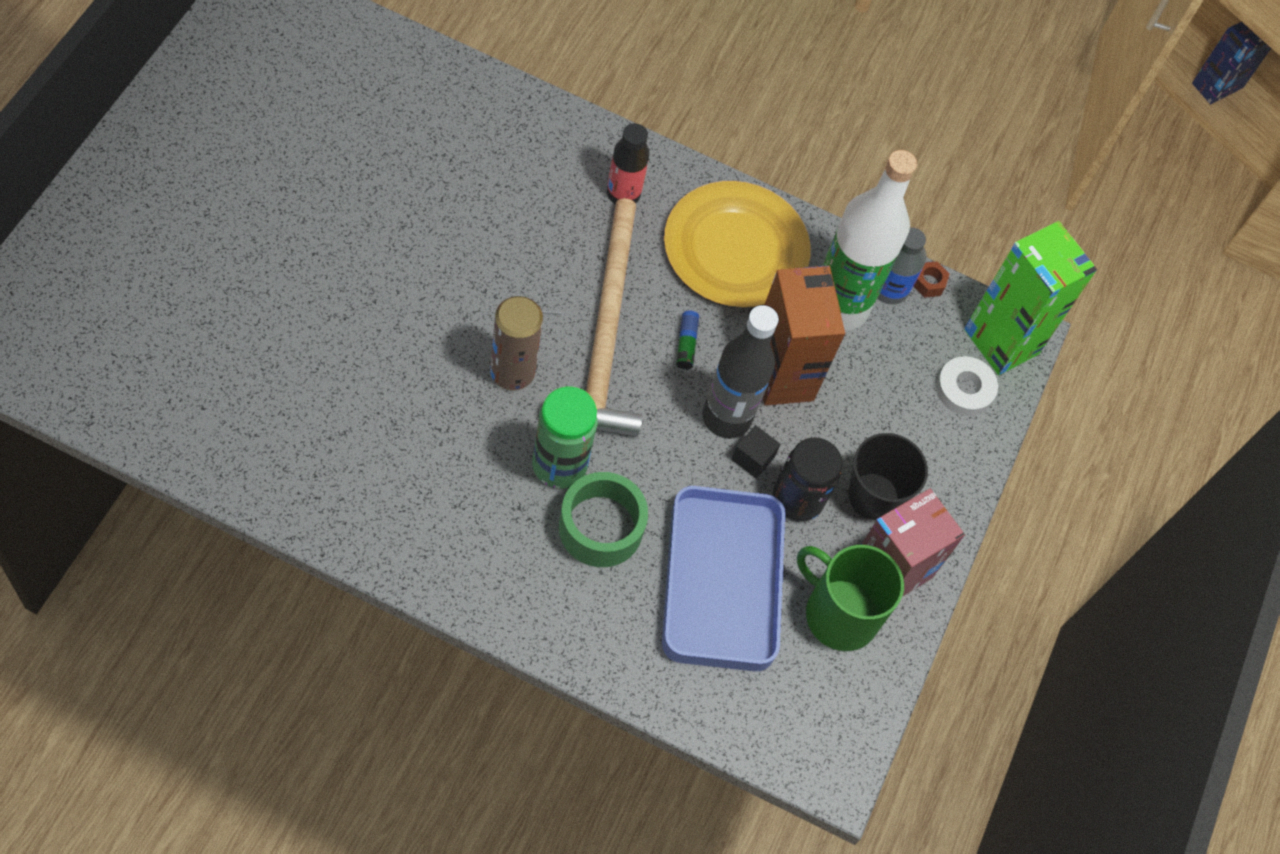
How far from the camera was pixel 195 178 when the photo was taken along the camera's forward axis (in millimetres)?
2073

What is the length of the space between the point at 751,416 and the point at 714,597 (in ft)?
0.704

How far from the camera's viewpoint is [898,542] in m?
1.827

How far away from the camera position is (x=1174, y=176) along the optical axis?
3260 millimetres

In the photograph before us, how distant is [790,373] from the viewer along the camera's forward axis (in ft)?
6.435

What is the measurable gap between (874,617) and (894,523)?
0.340 feet

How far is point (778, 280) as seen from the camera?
1.917 meters

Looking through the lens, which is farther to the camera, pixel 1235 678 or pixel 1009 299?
pixel 1009 299

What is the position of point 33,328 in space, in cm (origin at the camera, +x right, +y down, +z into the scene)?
(-69.2, -11.2, 195.9)

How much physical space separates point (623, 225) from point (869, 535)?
0.502 metres

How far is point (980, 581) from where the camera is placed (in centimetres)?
283.7

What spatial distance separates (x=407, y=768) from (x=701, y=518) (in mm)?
863

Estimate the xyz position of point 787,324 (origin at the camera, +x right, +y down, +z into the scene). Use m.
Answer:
(0.163, -0.113, 1.896)

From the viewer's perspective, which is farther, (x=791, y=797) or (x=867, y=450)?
(x=867, y=450)

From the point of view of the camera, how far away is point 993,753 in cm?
270.7

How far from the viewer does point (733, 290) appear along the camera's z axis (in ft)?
6.835

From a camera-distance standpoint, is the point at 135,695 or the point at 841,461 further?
the point at 135,695
